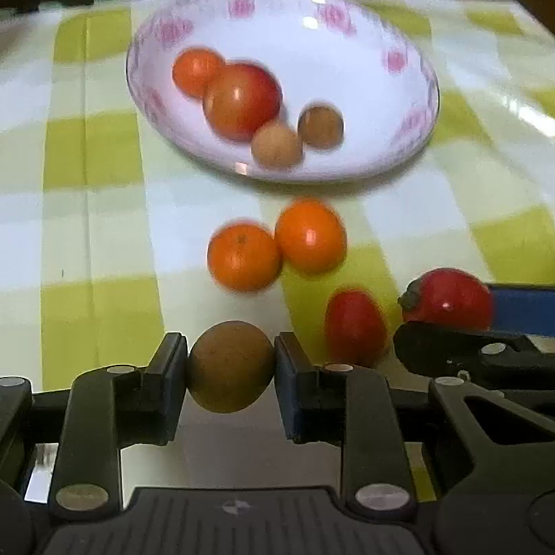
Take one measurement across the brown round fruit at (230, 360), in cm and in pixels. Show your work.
Real size ~ 2.8 cm
Endpoints: (230, 321), (230, 412)
Apparent size = 412 - 321 = 91 px
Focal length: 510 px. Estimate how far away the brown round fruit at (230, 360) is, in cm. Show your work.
Distance from the camera = focal length * real size / apparent size = 510 * 2.8 / 91 = 15.7 cm
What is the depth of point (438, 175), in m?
0.283
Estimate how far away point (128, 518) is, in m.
0.057
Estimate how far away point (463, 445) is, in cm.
7.1
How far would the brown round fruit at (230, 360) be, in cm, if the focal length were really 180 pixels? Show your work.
Distance from the camera = focal length * real size / apparent size = 180 * 2.8 / 91 = 5.5 cm
